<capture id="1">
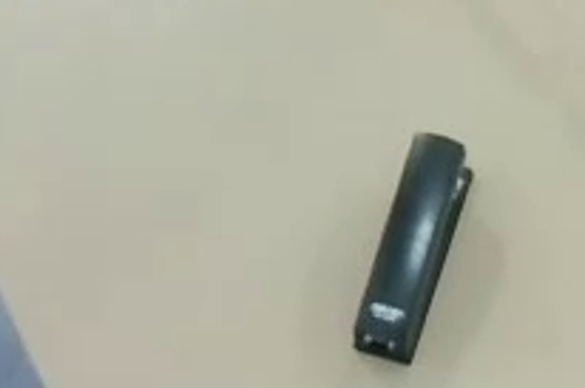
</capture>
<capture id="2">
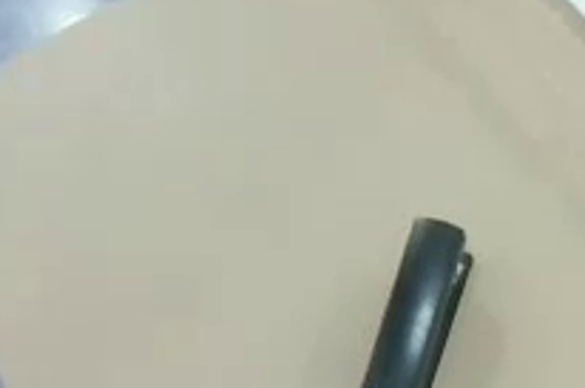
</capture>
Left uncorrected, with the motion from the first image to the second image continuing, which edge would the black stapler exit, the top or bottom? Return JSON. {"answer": "bottom"}
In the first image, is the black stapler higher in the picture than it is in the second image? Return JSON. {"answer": "yes"}
